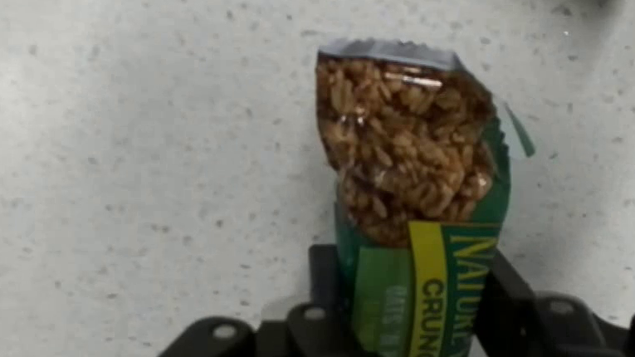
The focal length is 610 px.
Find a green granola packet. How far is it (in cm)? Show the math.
Location: (417, 138)
Edge pixels: (336, 236), (506, 210)
Apparent size = sqrt((506 - 336)^2 + (236 - 210)^2) = 172 px
Physical size: about 3.9 cm
Distance = focal length * physical size / apparent size = 610 * 3.9 / 172 = 13.8 cm
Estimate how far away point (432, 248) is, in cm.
13.6
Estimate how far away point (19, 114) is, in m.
0.175
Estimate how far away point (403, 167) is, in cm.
13.2
